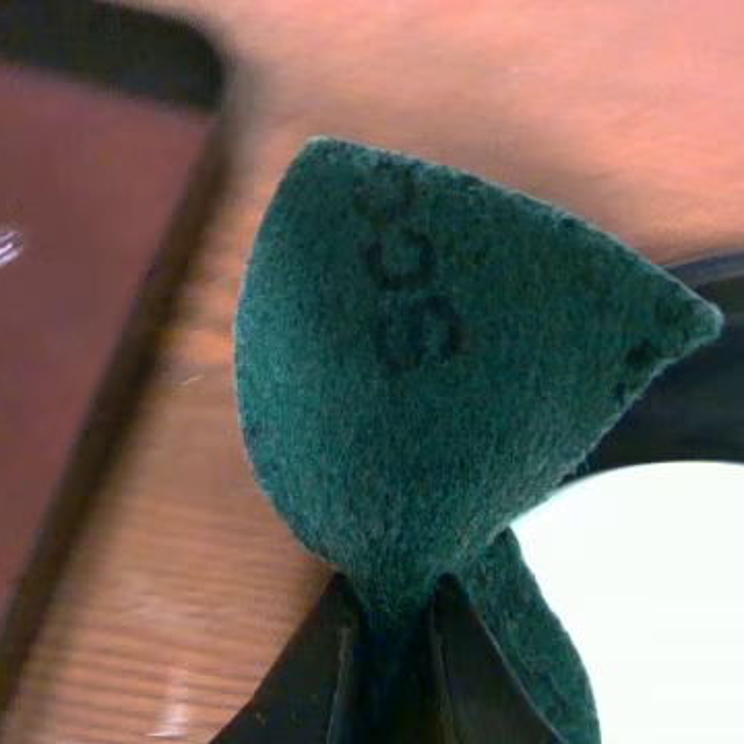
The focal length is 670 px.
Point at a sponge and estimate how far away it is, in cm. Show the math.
Position in the image: (457, 327)
Opposite edges: (372, 632), (517, 194)
Size in the image = sqrt((517 - 372)^2 + (632 - 194)^2) = 461 px
True size: about 6.0 cm
Distance = focal length * true size / size in the image = 670 * 6.0 / 461 = 8.7 cm
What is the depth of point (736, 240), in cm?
24.3
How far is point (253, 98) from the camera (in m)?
0.248
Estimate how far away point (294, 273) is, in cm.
9.1
